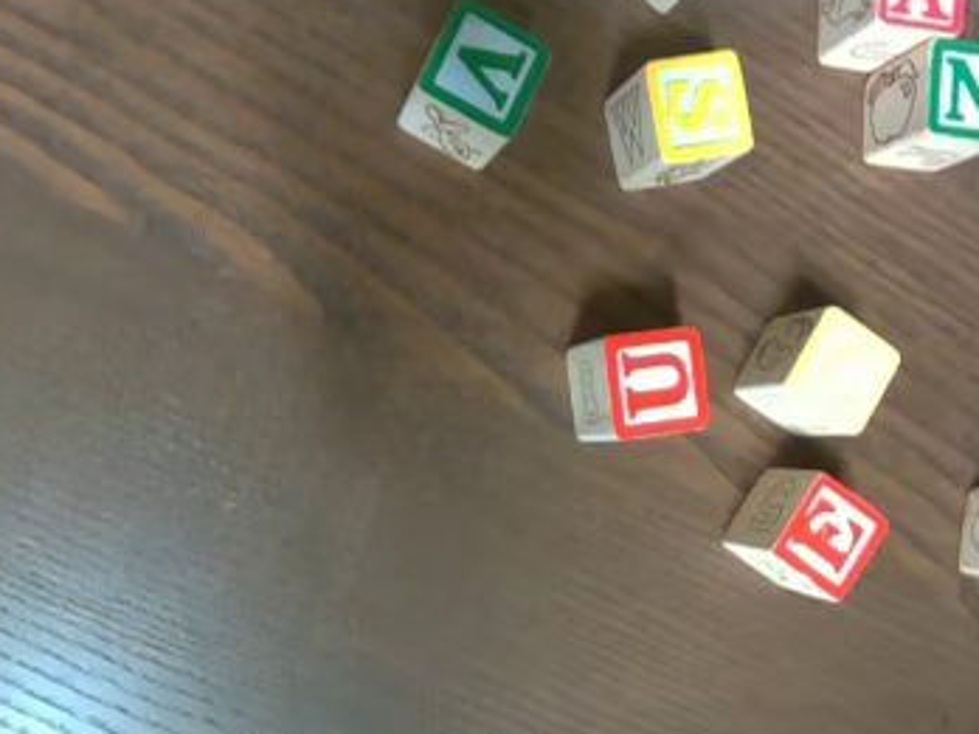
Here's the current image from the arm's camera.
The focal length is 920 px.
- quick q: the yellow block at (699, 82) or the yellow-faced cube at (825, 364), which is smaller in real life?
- the yellow block
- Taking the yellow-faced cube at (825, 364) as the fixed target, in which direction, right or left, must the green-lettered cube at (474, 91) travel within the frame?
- right
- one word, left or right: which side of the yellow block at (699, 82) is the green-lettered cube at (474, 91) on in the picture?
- left
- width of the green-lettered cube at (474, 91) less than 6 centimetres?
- yes
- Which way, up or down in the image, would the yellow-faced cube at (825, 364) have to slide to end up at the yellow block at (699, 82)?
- up
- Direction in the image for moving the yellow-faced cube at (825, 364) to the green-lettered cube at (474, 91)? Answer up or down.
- up
